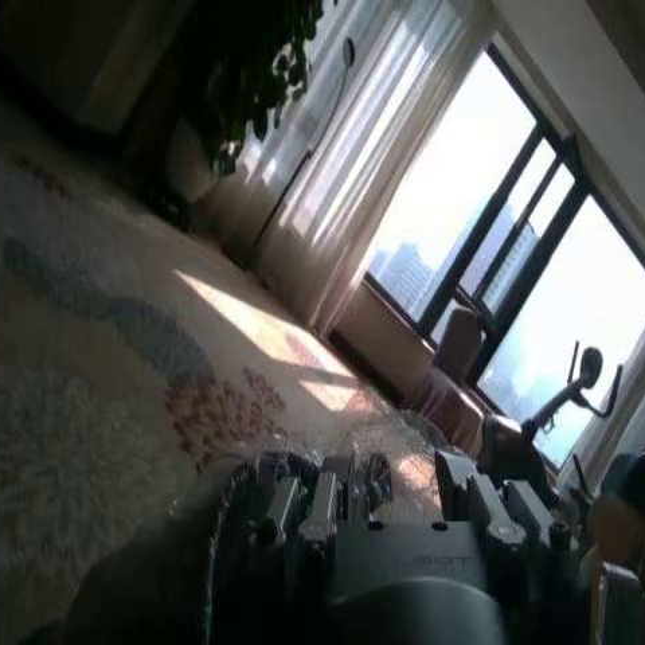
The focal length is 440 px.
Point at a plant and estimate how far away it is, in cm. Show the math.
Position in the image: (242, 57)
Endpoints: (183, 87), (305, 87)
Apparent size = 305 - 183 = 122 px
Real size ≈ 70.5 cm
Distance = focal length × real size / apparent size = 440 × 70.5 / 122 = 254.3 cm
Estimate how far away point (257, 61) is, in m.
2.36
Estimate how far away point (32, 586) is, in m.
0.61
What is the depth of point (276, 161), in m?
3.14
